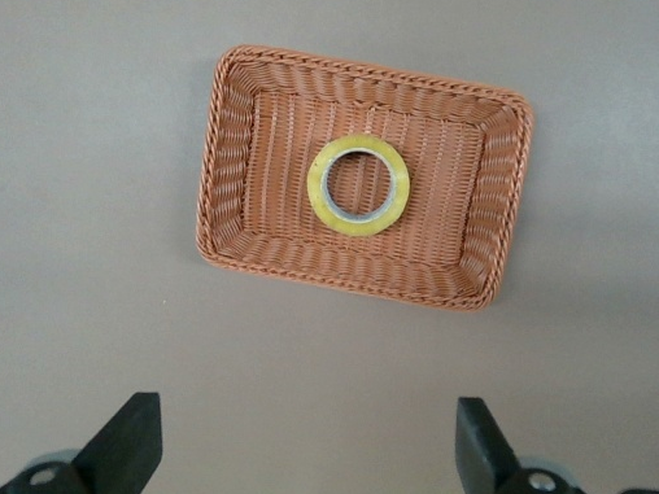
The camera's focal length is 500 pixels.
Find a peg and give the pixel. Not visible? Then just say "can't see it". can't see it
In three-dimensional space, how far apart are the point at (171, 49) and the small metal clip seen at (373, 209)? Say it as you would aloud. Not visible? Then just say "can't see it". can't see it
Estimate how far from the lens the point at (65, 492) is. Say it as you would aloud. one hundred five millimetres
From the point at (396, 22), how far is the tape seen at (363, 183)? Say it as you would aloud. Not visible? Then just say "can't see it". one hundred eighty-nine millimetres
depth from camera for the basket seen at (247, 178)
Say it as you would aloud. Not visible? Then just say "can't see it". six hundred nine millimetres
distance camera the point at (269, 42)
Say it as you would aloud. five hundred eighty-five millimetres
